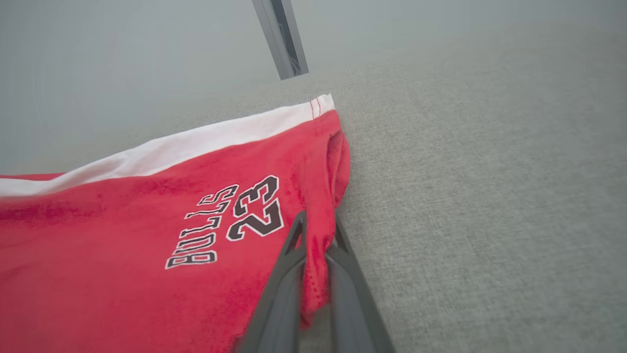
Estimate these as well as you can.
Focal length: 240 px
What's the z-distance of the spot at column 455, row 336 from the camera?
83 mm
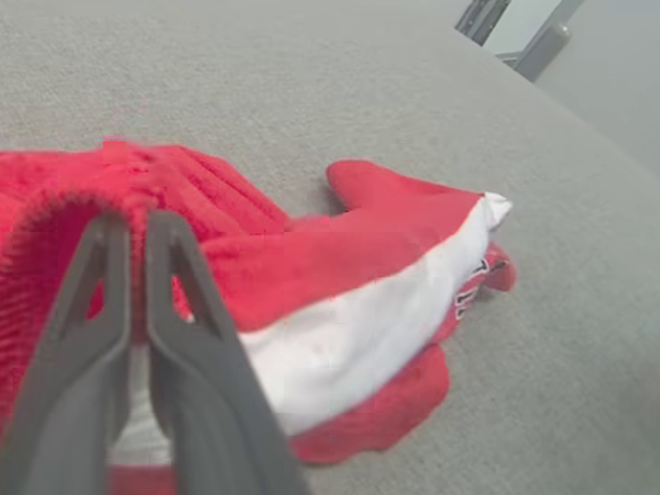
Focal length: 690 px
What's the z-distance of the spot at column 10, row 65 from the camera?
329 mm
